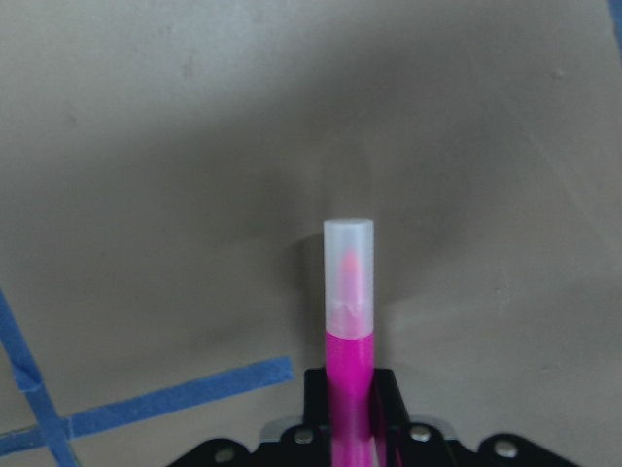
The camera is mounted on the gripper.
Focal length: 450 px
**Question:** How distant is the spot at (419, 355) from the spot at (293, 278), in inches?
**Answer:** 2 inches

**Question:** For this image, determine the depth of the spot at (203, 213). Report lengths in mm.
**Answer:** 162 millimetres

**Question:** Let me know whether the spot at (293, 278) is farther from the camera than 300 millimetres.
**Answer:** nope

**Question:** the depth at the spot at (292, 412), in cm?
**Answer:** 17 centimetres

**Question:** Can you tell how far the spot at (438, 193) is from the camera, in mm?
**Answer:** 153 millimetres

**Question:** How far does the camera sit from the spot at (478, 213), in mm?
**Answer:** 153 millimetres

